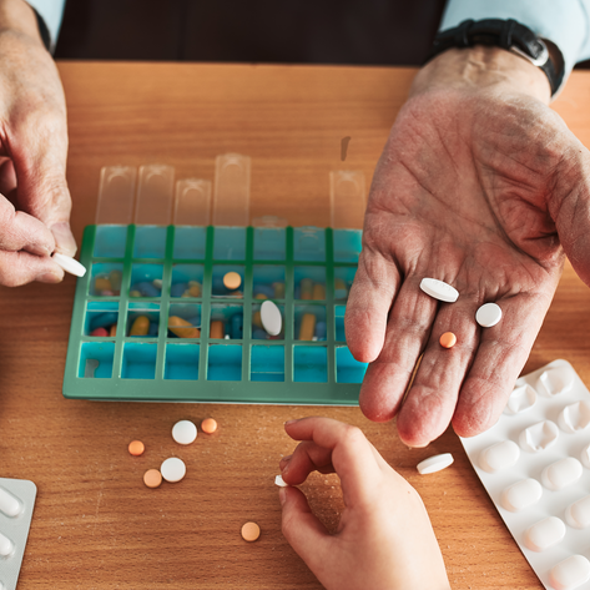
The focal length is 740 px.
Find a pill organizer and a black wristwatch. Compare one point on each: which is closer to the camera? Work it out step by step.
Pill organizer: pixel (213, 317), depth ~ 38.3 cm
Black wristwatch: pixel (505, 41), depth ~ 43.3 cm
Compare the depths: 38.3 < 43.3
Answer: pill organizer
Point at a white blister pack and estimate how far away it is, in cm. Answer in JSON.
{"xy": [571, 484], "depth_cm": 33.5}
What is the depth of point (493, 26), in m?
0.438
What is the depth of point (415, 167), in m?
0.394
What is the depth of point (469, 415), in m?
0.327
